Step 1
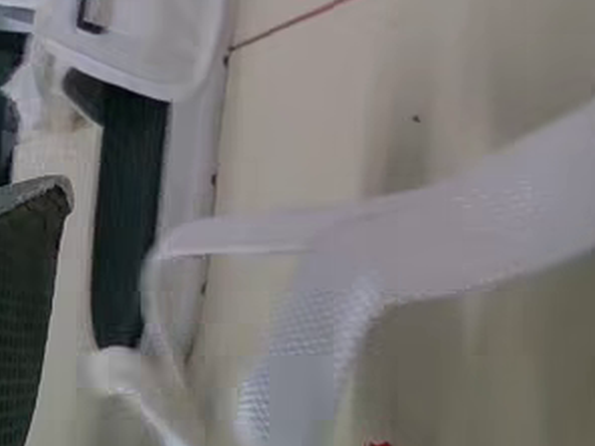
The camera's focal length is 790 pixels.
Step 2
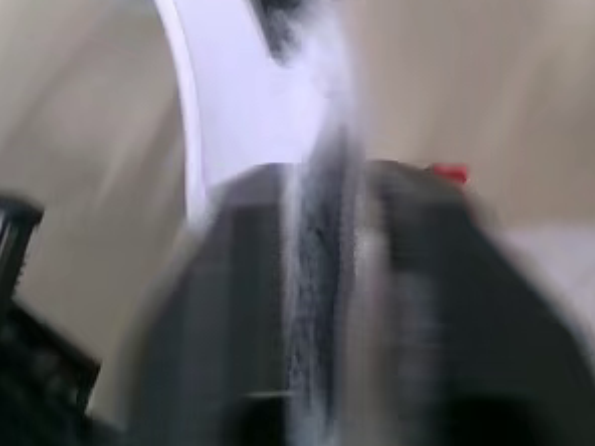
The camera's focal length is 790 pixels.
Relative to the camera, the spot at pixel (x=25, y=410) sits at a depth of 0.197 m.
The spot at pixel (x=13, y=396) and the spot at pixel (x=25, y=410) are 0.005 m apart.
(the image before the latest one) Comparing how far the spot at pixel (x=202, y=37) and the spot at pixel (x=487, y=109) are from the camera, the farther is the spot at pixel (x=202, y=37).
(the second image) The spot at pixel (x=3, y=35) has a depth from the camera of 0.405 m.
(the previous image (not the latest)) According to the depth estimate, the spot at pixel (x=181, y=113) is 0.328 m from the camera.
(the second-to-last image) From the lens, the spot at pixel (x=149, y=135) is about 0.347 m away.
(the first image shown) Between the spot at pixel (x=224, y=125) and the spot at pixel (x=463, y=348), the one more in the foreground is the spot at pixel (x=463, y=348).
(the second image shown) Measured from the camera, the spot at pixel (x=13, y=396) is 0.199 m away.
